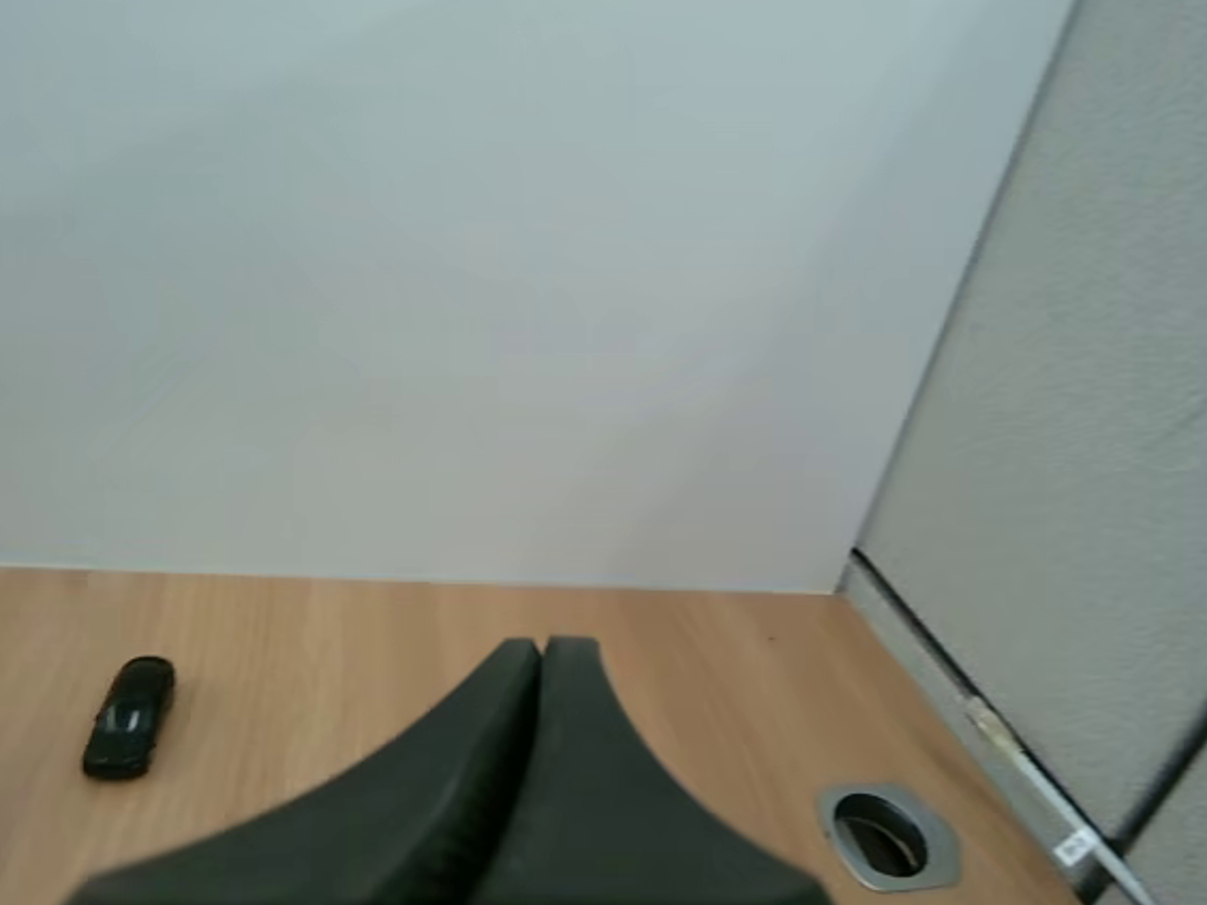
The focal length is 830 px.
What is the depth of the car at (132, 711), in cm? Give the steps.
Real span: about 6.3 cm
Edges: (110, 778), (151, 657)
Apparent span = sqrt((151 - 110)^2 + (778 - 657)^2) = 128 px
Distance = focal length * real span / apparent span = 830 * 6.3 / 128 = 40.9 cm
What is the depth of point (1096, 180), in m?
0.47
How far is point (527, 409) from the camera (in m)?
0.53
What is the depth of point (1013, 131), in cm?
52.3
